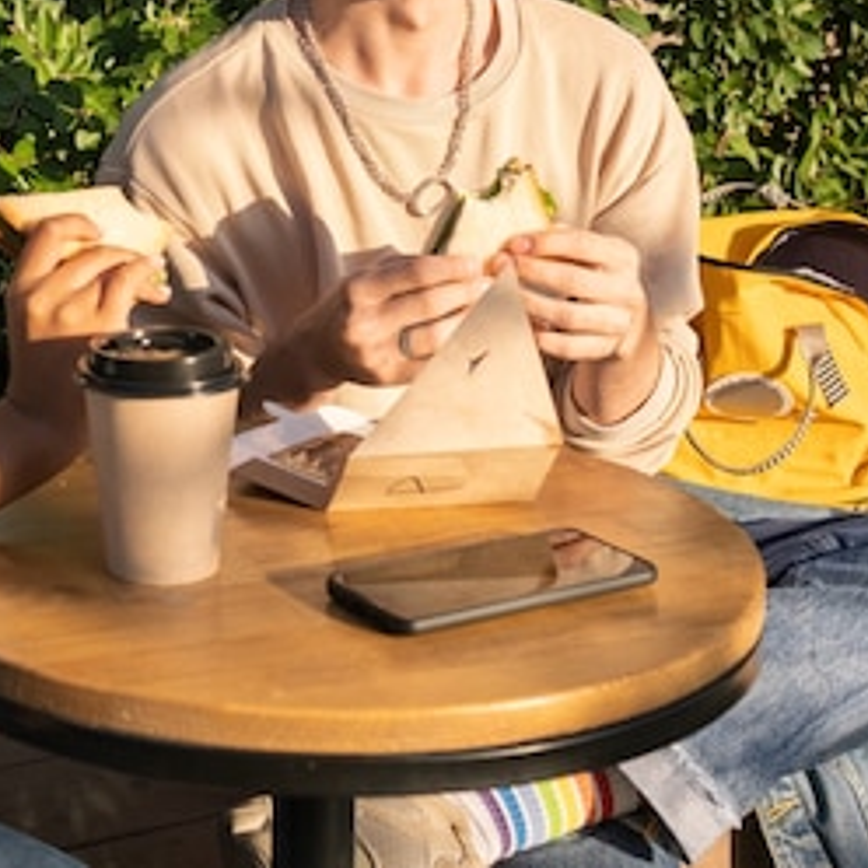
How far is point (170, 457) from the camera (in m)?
1.587
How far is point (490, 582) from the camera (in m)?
1.620
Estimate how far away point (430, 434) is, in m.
1.752
